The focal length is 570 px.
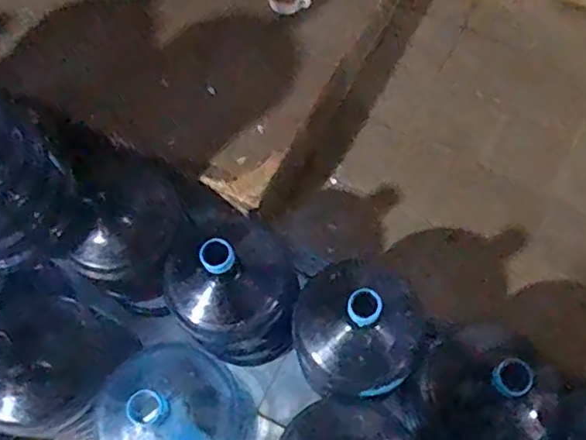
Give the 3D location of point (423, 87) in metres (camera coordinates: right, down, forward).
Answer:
(0.348, -0.353, 1.491)

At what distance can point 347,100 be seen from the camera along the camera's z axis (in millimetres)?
1408

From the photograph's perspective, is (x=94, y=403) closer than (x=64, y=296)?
Yes

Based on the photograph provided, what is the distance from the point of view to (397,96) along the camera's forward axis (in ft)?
4.804

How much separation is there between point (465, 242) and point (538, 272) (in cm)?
17.8

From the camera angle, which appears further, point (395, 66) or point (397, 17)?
point (397, 17)

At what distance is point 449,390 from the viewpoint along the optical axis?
3.343ft

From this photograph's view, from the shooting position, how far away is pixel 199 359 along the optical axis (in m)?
1.087

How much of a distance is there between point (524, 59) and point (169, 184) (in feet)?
3.368

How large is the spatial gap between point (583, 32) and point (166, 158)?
1.193 meters

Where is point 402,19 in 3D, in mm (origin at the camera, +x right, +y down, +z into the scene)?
(321, -588, 1654)

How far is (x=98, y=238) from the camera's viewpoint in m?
1.138

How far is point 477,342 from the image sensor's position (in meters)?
1.042

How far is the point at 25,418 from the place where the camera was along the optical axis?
1.069m

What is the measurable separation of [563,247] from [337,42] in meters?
0.748

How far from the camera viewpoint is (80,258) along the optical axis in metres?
1.149

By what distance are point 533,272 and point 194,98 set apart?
86.6 cm

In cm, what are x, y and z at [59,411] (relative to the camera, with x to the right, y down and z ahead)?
(-43.2, 35.5, 108.2)

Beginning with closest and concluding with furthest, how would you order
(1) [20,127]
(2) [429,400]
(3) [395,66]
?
(1) [20,127]
(2) [429,400]
(3) [395,66]

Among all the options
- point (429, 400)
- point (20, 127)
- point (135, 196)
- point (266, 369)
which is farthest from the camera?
point (266, 369)

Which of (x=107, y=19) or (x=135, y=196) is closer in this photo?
(x=135, y=196)

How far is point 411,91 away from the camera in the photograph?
1.479 m

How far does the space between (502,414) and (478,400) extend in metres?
0.045
